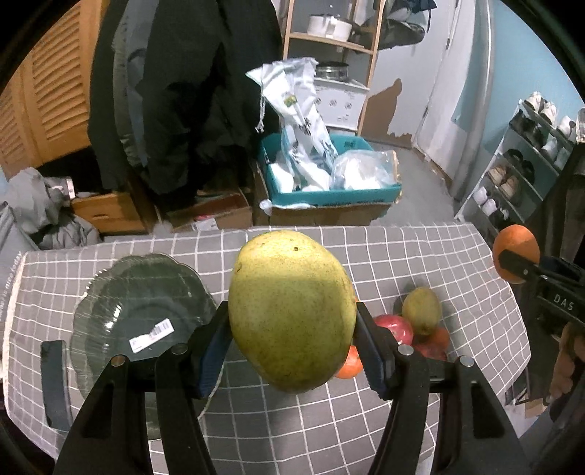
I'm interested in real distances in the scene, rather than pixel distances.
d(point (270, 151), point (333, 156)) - 18.0 centimetres
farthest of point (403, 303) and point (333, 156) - Point (333, 156)
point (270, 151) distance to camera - 60.1 centimetres
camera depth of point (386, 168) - 51.4 centimetres
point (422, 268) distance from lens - 37.4 centimetres
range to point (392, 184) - 53.5 centimetres
